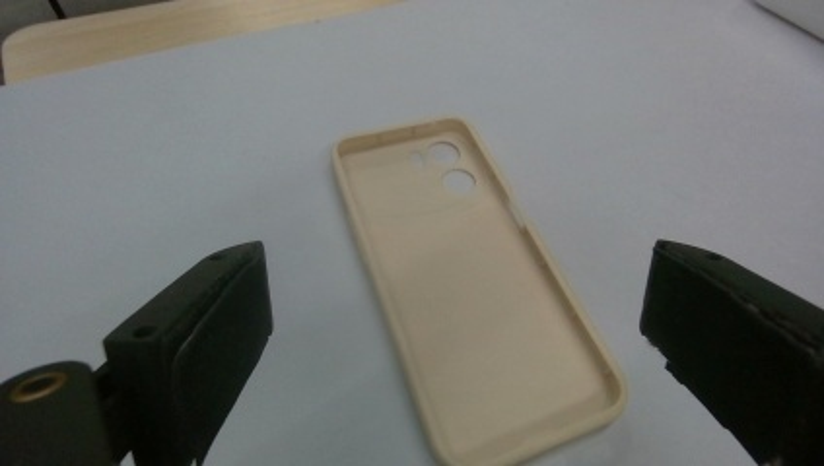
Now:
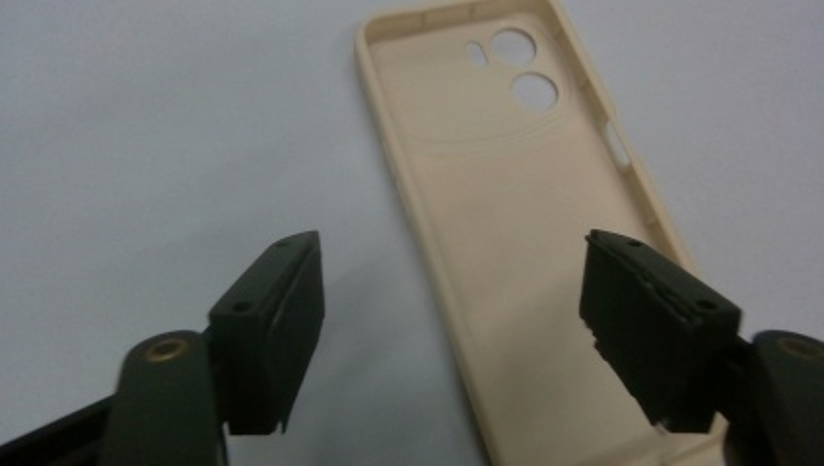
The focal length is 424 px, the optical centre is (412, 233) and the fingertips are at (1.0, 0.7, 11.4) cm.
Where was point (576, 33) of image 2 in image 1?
[483, 142]
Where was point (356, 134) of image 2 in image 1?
[330, 216]
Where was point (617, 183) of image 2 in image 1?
[519, 240]
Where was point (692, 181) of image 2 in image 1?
[574, 236]
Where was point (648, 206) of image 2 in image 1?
[539, 254]
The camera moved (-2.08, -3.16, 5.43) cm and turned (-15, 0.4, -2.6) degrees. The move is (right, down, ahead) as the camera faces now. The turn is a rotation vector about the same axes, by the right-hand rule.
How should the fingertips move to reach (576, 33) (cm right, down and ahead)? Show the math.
Match in image 1: (483, 142)
Lens distortion: small
Corrected for the turn = (483, 142) rotated by (15, -0.4, 2.6) degrees = (494, 20)
Shift in x = 494 - 576 = -82 px
Pixels from centre = 494 - 412 = 82 px
Depth = (focal length × move right - pixels from centre × move ahead) / shift = (424 × (-2.08) - 82 × 5.43) / (-82) = (-881.92 - 445.26) / (-82) = -1327.18 / (-82) = 16.2 cm
Right of the camera = (x - centre x) × depth / focal length = (576 - 412) × 16.2 / 424 = 6.3 cm
Down from the camera = (y - centre y) × depth / focal length = (33 - 233) × 16.2 / 424 = -7.6 cm
Offset = (right, down, depth) - fingertips = (6.3, -7.6, 16.2) - (1.0, 0.7, 11.4) = (5.3, -8.3, 4.8) cm
Between the fingers? no
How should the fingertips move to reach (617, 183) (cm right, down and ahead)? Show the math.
Match in image 1: (519, 240)
Lens distortion: small
Corrected for the turn = (519, 240) rotated by (15, -0.4, 2.6) degrees = (521, 132)
Shift in x = 521 - 617 = -96 px
Pixels from centre = 521 - 412 = 109 px
Depth = (focal length × move right - pixels from centre × move ahead) / shift = (424 × (-2.08) - 109 × 5.43) / (-96) = (-881.92 - 591.87) / (-96) = -1473.79 / (-96) = 15.4 cm
Right of the camera = (x - centre x) × depth / focal length = (617 - 412) × 15.4 / 424 = 7.4 cm
Down from the camera = (y - centre y) × depth / focal length = (183 - 233) × 15.4 / 424 = -1.8 cm
Offset = (right, down, depth) - fingertips = (7.4, -1.8, 15.4) - (1.0, 0.7, 11.4) = (6.4, -2.5, 4.0) cm
Between the fingers? no
